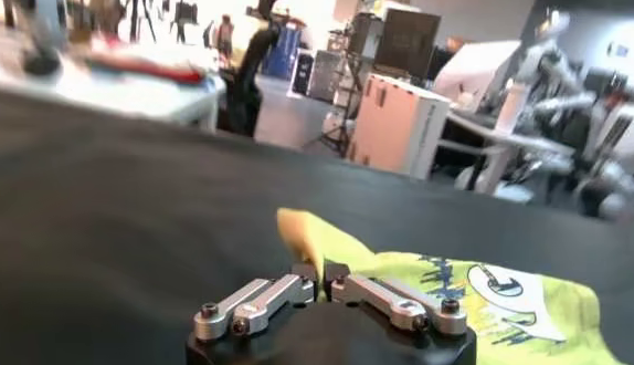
Operator: Using depth, how far is pixel (114, 106) from pixel (296, 159) (mm)? Tell me briefly.
Robot: It comes to 353 mm.
Operator: I need to know: is pixel (114, 106) over 1000 mm from the camera?
Robot: No.
Operator: I need to know: is pixel (276, 118) over 9000 mm from the camera?
Robot: No.
Operator: Please give distance of pixel (556, 27) from pixel (78, 323). Measure in mm. Tell me briefly.
Robot: My estimate is 3232 mm.
Operator: Let me know the depth of pixel (170, 113). Measure in mm. Tell me briefly.
Robot: I'd estimate 721 mm.
Operator: I'd like the distance from the camera to pixel (556, 27). Measure in mm. Tell me briefly.
Robot: It's about 2600 mm away.
